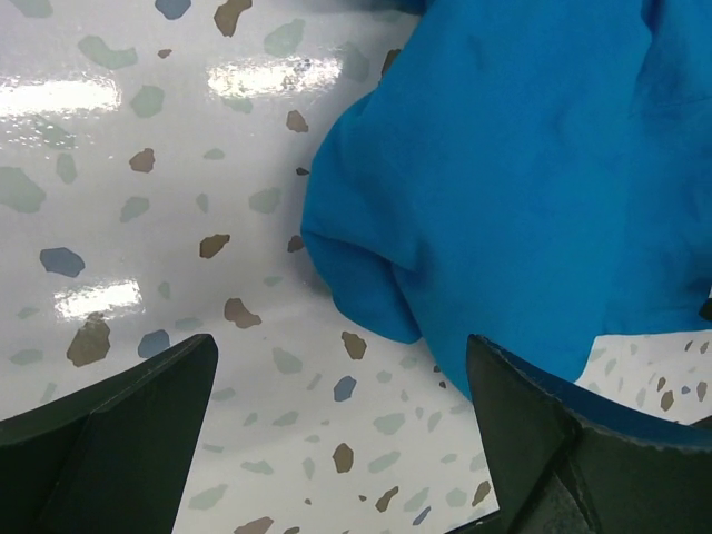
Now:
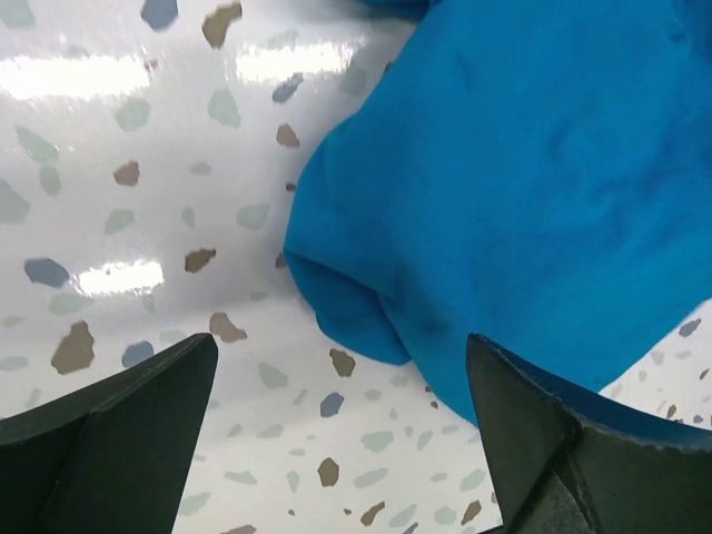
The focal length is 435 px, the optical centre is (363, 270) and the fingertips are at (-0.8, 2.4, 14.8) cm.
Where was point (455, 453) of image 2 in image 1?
[463, 433]
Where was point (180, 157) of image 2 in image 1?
[194, 143]
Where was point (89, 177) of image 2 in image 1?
[105, 164]
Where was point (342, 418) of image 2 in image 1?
[354, 402]
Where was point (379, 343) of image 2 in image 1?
[393, 321]
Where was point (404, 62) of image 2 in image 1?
[418, 45]
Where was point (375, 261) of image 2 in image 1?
[394, 233]
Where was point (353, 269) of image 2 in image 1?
[372, 245]
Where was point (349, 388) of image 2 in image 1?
[361, 371]
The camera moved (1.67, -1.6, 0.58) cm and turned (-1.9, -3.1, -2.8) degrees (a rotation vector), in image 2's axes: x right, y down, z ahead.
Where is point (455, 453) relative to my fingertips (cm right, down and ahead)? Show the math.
Same point in image 1: (463, 433)
Lens distortion: small
With the camera's turn undone = (463, 433) rotated by (1.9, 3.1, 2.8) degrees = (479, 424)
Disparity in y = 424 - 453 = -29 px
Pixels from centre = 424 - 270 = 154 px
Depth = (focal length * move down - pixels from centre * move ahead) / disparity = (435 * (-1.6) - 154 * 0.58) / (-29) = (-696 - 89.32) / (-29) = -785.32 / (-29) = 27.1 cm
Right of the camera = (x - centre x) * depth / focal length = (455 - 363) * 27.1 / 435 = 5.7 cm
Down from the camera = (y - centre y) * depth / focal length = (453 - 270) * 27.1 / 435 = 11.4 cm
From the fingertips = (right, down, depth) - fingertips = (5.7, 11.4, 27.1) - (-0.8, 2.4, 14.8) = (6.5, 9.0, 12.3) cm
Between the fingers? no
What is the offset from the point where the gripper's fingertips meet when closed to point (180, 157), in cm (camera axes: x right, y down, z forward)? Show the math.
Same point in image 1: (194, 143)
Lens distortion: small
With the camera's turn undone = (194, 143) rotated by (1.9, 3.1, 2.8) degrees = (226, 122)
Disparity in x = 226 - 180 = 46 px
Pixels from centre = 226 - 363 = -137 px
Depth = (focal length * move right - pixels from centre * move ahead) / disparity = (435 * 1.67 - (-137) * 0.58) / 46 = (726.45 - (-79.46)) / 46 = 805.91 / 46 = 17.5 cm
Right of the camera = (x - centre x) * depth / focal length = (180 - 363) * 17.5 / 435 = -7.4 cm
Down from the camera = (y - centre y) * depth / focal length = (157 - 270) * 17.5 / 435 = -4.5 cm
From the fingertips = (right, down, depth) - fingertips = (-7.4, -4.5, 17.5) - (-0.8, 2.4, 14.8) = (-6.6, -6.9, 2.7) cm
Between the fingers? no
